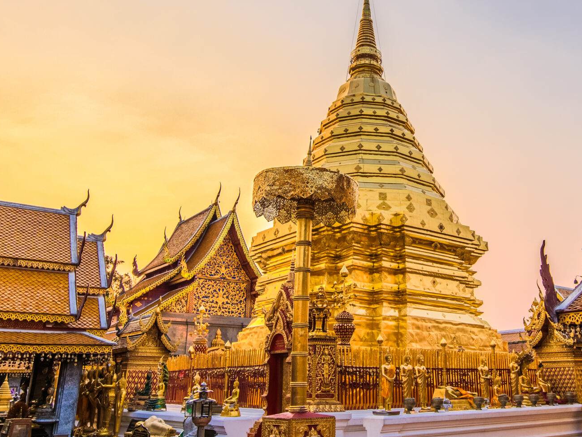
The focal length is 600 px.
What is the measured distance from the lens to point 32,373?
50.1 ft

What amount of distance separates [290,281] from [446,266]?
4.83m

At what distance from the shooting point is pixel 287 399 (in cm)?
980

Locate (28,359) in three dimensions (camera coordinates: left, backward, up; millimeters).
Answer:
(7447, -19113, -3956)

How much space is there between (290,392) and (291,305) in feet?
6.13

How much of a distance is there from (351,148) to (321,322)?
9493 millimetres

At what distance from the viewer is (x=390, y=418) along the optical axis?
8993 mm

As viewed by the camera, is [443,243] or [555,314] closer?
[555,314]

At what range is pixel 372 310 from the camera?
15.4 m

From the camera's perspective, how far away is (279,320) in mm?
10102

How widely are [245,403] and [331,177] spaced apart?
5.81 metres

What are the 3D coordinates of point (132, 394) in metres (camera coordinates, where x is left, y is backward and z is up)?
(3.43, -14.46, -3.83)

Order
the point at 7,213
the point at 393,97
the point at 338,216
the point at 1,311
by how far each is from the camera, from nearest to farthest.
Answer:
the point at 338,216
the point at 1,311
the point at 7,213
the point at 393,97

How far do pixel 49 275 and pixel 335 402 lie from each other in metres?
8.16

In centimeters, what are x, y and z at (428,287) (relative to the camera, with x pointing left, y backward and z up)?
(-370, -1596, -181)

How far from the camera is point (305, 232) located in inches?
351

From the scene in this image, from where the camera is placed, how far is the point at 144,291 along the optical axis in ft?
69.9

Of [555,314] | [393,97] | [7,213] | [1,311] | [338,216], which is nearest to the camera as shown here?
[555,314]

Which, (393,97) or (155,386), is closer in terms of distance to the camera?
(155,386)

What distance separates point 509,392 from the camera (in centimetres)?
1275

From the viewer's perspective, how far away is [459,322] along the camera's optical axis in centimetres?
1571

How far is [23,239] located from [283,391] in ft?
27.4

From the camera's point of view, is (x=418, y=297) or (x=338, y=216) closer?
(x=338, y=216)
